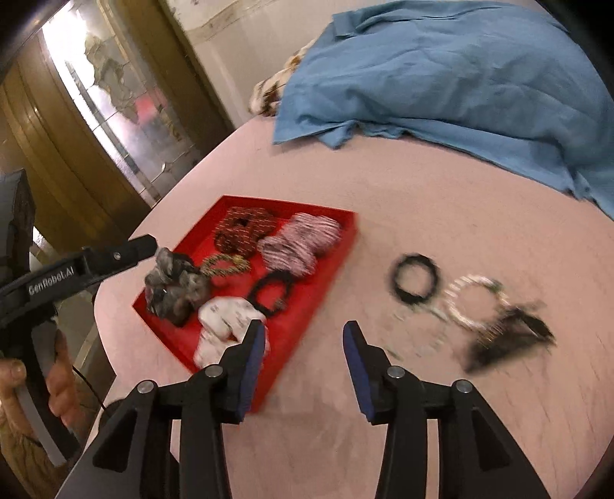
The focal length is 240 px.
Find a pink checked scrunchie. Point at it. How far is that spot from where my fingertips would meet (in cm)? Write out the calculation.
Where the fingertips would meet: at (304, 331), depth ≈ 12.9 cm
Pink checked scrunchie: at (307, 236), depth ≈ 25.8 cm
Forward = object depth − fingertip depth = 25.8 − 12.9 = 12.9 cm
Right of the fingertips ≈ 0.4 cm
Down from the fingertips ≈ -6.9 cm
Total distance = √(forward² + right² + down²) = √(12.9² + 0.4² + (-6.9)²) = 14.6 cm
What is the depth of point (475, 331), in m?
0.174
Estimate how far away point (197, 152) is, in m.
0.955
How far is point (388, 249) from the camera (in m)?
0.259
